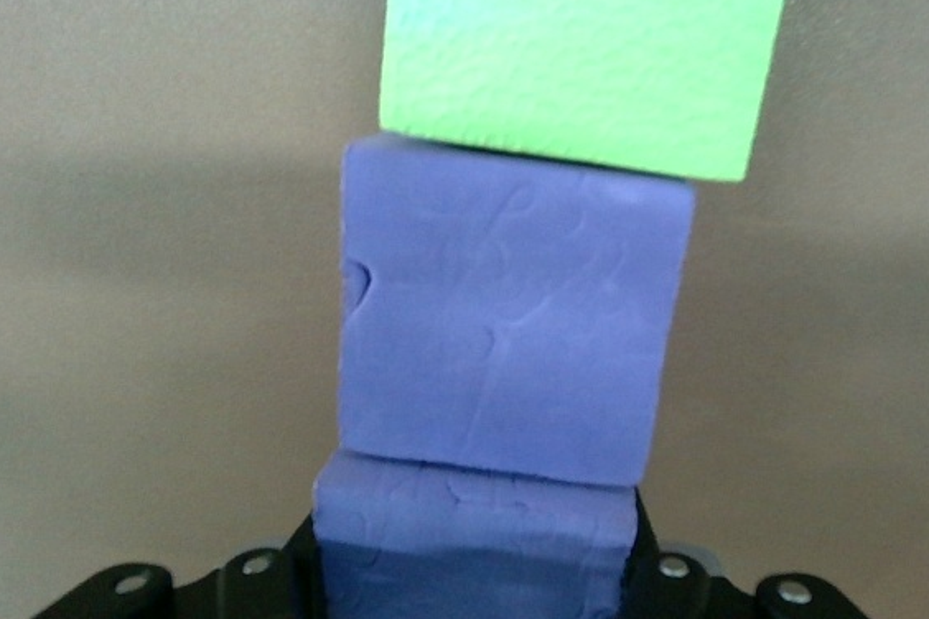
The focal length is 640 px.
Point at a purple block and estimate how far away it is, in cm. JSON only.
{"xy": [511, 280], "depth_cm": 10.6}
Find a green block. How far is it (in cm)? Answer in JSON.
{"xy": [577, 20], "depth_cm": 9.9}
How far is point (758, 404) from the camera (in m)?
0.179
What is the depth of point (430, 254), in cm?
10.5
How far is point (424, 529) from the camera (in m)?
0.115
